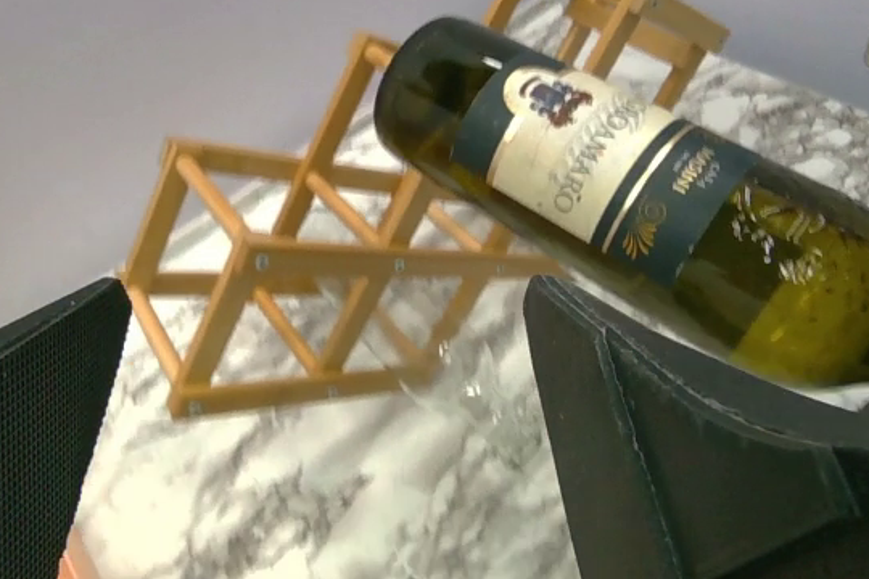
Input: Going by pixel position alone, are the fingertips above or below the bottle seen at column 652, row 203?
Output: Below.
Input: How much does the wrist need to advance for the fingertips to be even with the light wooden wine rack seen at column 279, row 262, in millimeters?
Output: 141 mm.
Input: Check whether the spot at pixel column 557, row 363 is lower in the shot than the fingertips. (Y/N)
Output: Y.
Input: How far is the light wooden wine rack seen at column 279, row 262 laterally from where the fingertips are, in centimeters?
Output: Left: 4 cm.
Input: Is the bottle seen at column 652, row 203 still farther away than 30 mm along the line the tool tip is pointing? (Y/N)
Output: Y.
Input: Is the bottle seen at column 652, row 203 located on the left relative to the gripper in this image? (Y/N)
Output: N.
